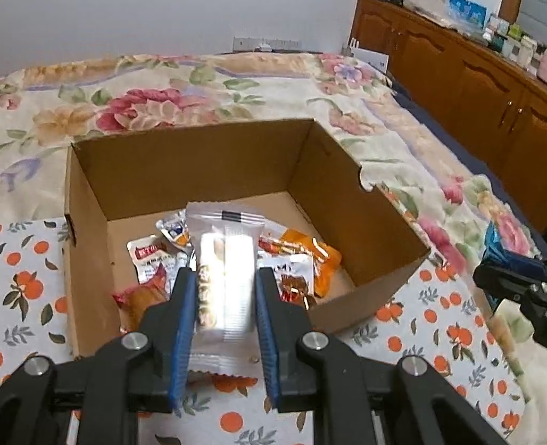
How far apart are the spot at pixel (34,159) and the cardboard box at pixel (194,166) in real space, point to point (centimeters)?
34.2 cm.
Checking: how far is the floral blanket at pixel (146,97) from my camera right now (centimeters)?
67.1 cm.
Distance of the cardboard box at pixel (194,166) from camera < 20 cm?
No.
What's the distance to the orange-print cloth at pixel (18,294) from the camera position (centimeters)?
27.9 cm.
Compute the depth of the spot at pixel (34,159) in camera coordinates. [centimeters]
46.5 cm.
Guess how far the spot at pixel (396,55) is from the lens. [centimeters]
152.8 cm.
